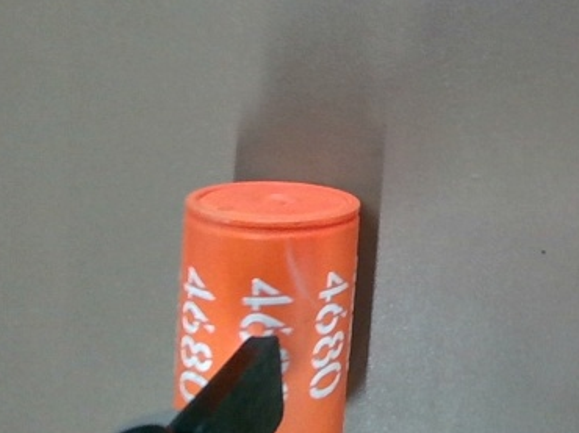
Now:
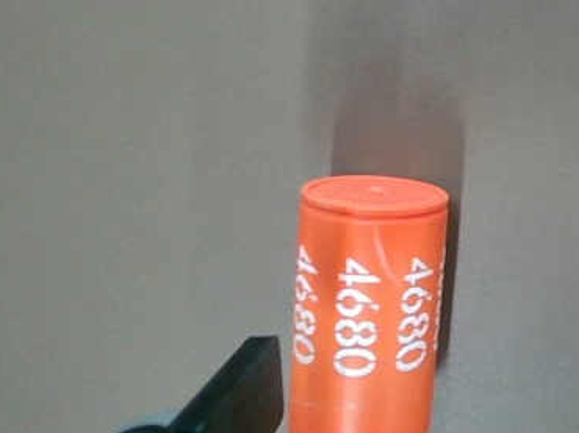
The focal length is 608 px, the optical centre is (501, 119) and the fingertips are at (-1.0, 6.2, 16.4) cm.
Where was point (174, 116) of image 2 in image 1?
[48, 115]
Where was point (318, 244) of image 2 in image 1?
[213, 264]
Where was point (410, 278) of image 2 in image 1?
[325, 295]
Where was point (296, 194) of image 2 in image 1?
[182, 205]
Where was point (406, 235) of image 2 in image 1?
[320, 247]
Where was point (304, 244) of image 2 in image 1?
[194, 266]
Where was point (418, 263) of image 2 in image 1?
[334, 277]
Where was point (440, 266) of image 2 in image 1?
[353, 278]
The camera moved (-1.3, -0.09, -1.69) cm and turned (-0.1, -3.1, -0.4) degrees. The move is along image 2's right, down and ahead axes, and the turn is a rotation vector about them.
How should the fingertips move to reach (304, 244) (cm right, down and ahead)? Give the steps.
Same point in image 1: (194, 266)
Lens distortion: small
Without the rotation = (194, 266) rotated by (0.1, 3.1, 0.4) degrees = (233, 259)
Shift in x = 233 - 304 = -71 px
Pixels from centre = 233 - 501 = -268 px
Depth = (focal length * move right - pixels from centre * move ahead) / shift = (608 * (-1.3) - (-268) * (-1.69)) / (-71) = (-790.4 - 452.92) / (-71) = -1243.32 / (-71) = 17.5 cm
Right of the camera = (x - centre x) * depth / focal length = (304 - 501) * 17.5 / 608 = -5.7 cm
Down from the camera = (y - centre y) * depth / focal length = (244 - 119) * 17.5 / 608 = 3.6 cm
From the fingertips = (right, down, depth) - fingertips = (-5.7, 3.6, 17.5) - (-1.0, 6.2, 16.4) = (-4.7, -2.6, 1.1) cm
Is that point where the fingertips would close? no
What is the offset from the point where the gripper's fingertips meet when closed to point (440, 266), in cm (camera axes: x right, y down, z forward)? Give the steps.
Same point in image 1: (353, 278)
Lens distortion: small
Without the rotation = (353, 278) rotated by (0.1, 3.1, 0.4) degrees = (386, 274)
Shift in x = 386 - 440 = -54 px
Pixels from centre = 386 - 501 = -115 px
Depth = (focal length * move right - pixels from centre * move ahead) / shift = (608 * (-1.3) - (-115) * (-1.69)) / (-54) = (-790.4 - 194.35) / (-54) = -984.75 / (-54) = 18.2 cm
Right of the camera = (x - centre x) * depth / focal length = (440 - 501) * 18.2 / 608 = -1.8 cm
Down from the camera = (y - centre y) * depth / focal length = (266 - 119) * 18.2 / 608 = 4.4 cm
From the fingertips = (right, down, depth) - fingertips = (-1.8, 4.4, 18.2) - (-1.0, 6.2, 16.4) = (-0.8, -1.8, 1.8) cm
Is that point where the fingertips would close? no
